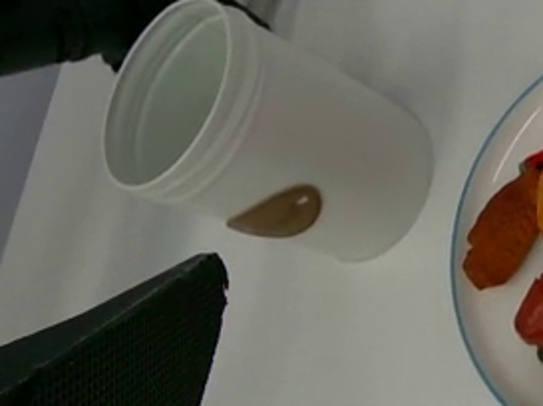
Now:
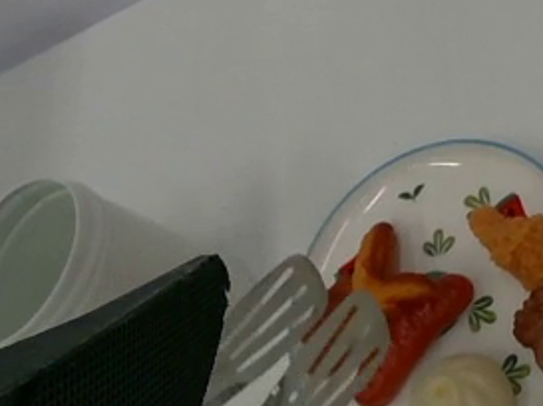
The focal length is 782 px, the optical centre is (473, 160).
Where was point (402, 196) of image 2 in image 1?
out of view
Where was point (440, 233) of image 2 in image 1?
out of view
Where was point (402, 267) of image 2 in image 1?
out of view
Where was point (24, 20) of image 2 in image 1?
out of view
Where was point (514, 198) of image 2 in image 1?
out of view
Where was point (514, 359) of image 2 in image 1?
out of view
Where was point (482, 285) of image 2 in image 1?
out of view
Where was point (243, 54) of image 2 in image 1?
out of view
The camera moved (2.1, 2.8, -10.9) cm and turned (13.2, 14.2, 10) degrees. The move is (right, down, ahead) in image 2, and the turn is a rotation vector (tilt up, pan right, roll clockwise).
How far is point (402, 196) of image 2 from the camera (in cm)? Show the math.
In image 1: out of view, so can't triangulate
Depth by eye ≈ 51.6 cm
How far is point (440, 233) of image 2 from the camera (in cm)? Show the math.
In image 1: out of view, so can't triangulate
Depth by eye ≈ 49.2 cm
